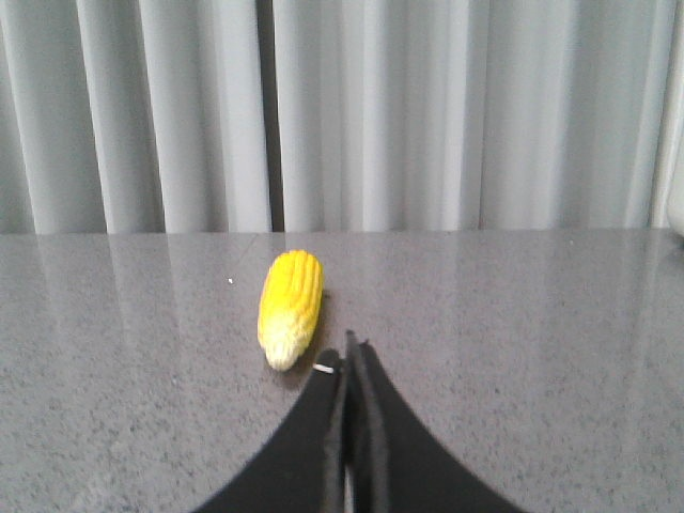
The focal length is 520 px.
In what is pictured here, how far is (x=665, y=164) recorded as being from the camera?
2.356ft

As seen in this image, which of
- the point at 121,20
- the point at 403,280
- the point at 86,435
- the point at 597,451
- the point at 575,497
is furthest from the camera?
the point at 121,20

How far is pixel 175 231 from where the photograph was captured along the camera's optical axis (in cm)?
77.9

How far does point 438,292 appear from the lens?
1.711ft

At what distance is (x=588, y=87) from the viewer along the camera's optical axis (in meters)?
0.704

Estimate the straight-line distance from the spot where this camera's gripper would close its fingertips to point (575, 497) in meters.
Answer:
0.206

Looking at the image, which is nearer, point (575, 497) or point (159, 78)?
point (575, 497)

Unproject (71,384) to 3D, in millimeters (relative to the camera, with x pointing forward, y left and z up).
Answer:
(372, 187, -98)

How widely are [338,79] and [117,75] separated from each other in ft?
0.990

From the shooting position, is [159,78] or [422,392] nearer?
[422,392]

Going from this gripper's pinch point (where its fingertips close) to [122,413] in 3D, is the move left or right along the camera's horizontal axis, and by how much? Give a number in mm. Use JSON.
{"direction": "left", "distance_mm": 140}

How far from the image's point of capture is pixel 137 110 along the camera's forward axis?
0.749 meters

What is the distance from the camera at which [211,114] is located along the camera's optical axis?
75.1 cm

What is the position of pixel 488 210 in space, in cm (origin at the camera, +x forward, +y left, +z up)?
(76.4, -21.8, 4.9)

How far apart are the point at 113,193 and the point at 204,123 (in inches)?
6.48

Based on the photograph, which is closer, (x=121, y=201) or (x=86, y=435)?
(x=86, y=435)

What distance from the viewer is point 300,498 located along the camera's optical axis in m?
0.064

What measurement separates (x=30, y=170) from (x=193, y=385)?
0.540 metres

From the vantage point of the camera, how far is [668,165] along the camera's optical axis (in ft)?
2.348

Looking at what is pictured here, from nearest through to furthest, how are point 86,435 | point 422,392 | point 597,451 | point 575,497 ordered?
1. point 575,497
2. point 597,451
3. point 86,435
4. point 422,392

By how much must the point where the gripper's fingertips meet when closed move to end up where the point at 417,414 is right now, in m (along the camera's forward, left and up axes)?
(0.212, -0.046, -0.074)

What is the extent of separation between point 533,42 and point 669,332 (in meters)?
0.420

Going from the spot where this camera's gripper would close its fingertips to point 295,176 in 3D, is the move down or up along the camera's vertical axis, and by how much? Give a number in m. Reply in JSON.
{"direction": "up", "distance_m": 0.127}

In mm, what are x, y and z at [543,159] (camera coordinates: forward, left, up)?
(724, -280, 115)

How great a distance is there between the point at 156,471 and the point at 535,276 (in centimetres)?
42.0

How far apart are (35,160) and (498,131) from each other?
64.5 centimetres

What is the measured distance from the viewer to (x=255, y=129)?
28.77 inches
